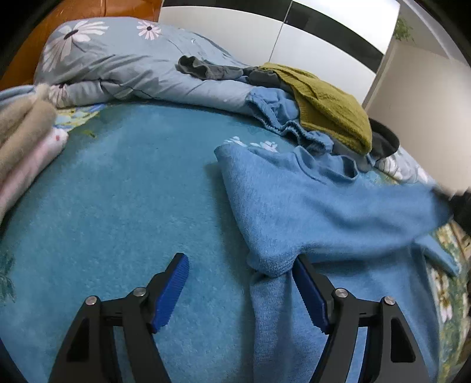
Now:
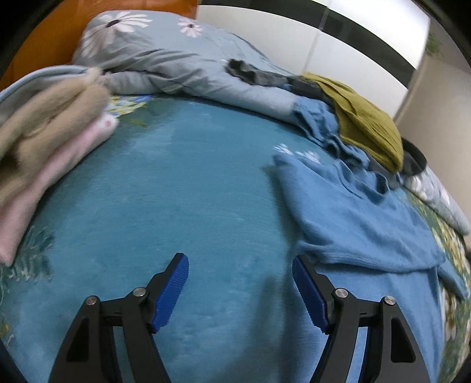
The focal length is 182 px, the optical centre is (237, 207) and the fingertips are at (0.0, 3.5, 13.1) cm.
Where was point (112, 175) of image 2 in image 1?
[60, 190]
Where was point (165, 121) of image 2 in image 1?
[114, 128]
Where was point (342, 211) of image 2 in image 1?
[300, 200]
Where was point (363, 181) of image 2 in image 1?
[328, 166]
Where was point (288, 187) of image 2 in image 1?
[230, 181]
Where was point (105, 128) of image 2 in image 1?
[55, 143]
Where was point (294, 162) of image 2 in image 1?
[239, 153]
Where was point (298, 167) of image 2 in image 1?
[244, 158]
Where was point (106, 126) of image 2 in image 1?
[55, 141]
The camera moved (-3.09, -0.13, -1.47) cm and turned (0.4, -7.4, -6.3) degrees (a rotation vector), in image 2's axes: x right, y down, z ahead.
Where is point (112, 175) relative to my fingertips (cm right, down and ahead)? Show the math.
Same point in image 1: (60, 190)
Lens distortion: too large to triangulate
Depth ~ 15.4 cm
Right of the camera ~ -13.1 cm
Down from the camera ~ -3.3 cm
Offset = (right, down, depth) - fingertips = (-13.1, -3.3, 15.4) - (0.0, 3.5, 13.1) = (-13.1, -6.8, 2.3) cm
Would closing now pinch that exact spot? no
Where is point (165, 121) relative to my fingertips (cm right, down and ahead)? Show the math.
Same point in image 1: (114, 128)
Lens distortion: too large to triangulate
Depth ~ 24.5 cm
Right of the camera ~ -11.3 cm
Down from the camera ~ -13.4 cm
Offset = (right, down, depth) - fingertips = (-11.3, -13.4, 24.5) - (0.0, 3.5, 13.1) = (-11.3, -16.9, 11.4) cm
Would closing now pinch that exact spot? no
